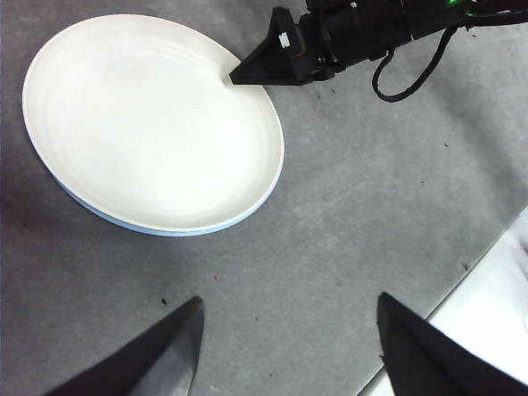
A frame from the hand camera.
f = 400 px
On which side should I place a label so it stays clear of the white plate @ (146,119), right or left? Right.
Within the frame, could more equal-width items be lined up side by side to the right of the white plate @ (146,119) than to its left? Yes.
